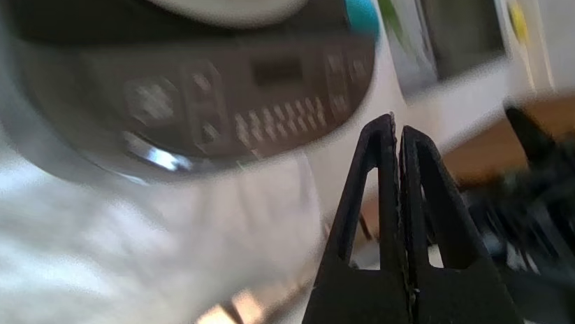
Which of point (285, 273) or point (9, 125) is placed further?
point (285, 273)

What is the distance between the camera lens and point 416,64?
1097 mm

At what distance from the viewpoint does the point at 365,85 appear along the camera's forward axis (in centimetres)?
35.9

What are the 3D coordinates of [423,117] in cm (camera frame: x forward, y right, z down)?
(74.8, 23.2, -7.5)

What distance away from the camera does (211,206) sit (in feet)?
1.55

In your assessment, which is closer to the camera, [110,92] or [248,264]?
[110,92]

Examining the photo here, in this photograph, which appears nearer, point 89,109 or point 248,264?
point 89,109

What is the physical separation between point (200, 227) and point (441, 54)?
88.3cm

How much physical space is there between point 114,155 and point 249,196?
255 mm

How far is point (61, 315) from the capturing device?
0.38m

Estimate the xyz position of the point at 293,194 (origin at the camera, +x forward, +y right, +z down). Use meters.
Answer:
(0.540, 0.009, 0.039)

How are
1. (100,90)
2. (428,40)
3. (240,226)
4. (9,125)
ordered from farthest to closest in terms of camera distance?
(428,40)
(240,226)
(9,125)
(100,90)

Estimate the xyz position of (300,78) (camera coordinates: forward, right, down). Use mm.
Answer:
(312, 10, -57)

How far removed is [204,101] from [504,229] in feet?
1.43

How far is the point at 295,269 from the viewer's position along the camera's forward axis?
0.53m

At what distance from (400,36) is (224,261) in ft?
2.57

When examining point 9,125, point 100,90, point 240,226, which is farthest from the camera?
point 240,226

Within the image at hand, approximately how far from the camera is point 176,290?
44.3 centimetres

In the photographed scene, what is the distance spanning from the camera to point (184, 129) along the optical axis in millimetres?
258

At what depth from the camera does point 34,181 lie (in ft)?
1.24

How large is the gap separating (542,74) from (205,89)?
1.06m

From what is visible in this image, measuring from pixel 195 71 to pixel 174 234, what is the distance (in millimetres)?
224

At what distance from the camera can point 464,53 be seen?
107.6 cm
